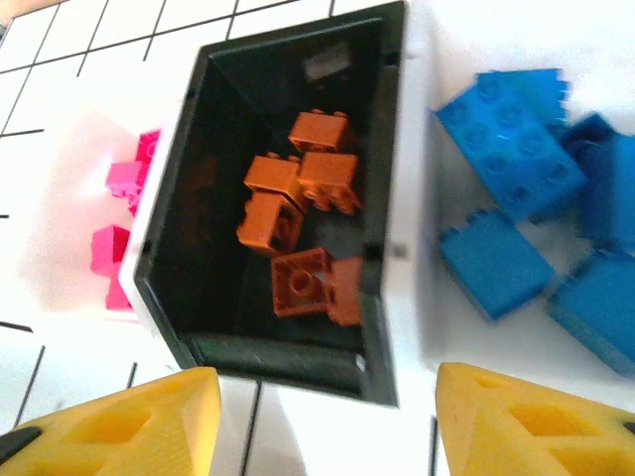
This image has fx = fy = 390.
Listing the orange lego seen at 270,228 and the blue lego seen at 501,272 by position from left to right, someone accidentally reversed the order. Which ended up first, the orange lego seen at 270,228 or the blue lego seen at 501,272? The blue lego.
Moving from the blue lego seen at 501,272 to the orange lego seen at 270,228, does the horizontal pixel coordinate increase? No.
